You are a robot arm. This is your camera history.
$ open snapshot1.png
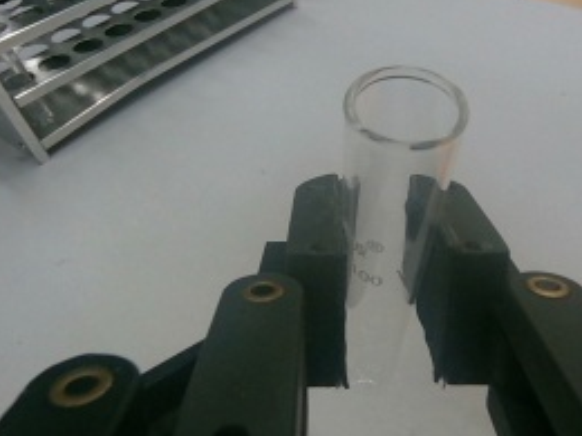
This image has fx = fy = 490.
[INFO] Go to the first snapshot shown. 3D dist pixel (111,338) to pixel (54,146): 15.6 cm
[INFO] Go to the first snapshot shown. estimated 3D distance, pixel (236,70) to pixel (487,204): 20.8 cm
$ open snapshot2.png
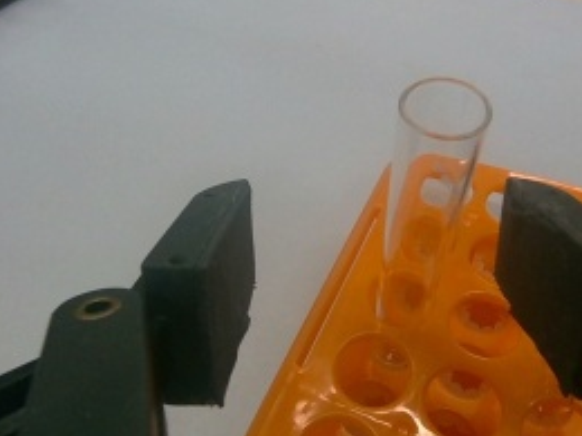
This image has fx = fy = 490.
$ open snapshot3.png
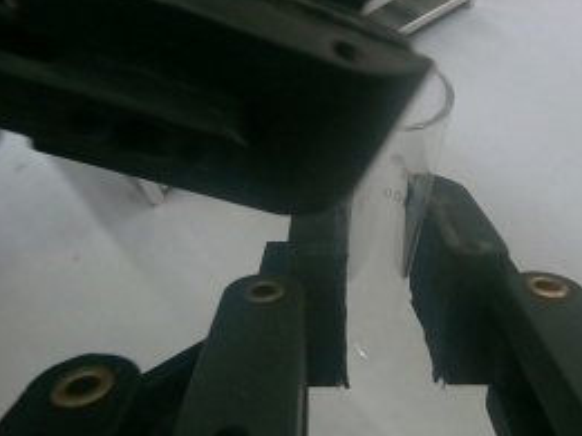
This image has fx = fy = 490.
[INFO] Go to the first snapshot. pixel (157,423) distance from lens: 6.5 cm
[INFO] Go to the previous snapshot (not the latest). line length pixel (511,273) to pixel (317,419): 5.4 cm
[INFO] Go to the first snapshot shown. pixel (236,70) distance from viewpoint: 35.9 cm
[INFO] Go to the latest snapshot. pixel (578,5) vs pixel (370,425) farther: pixel (578,5)
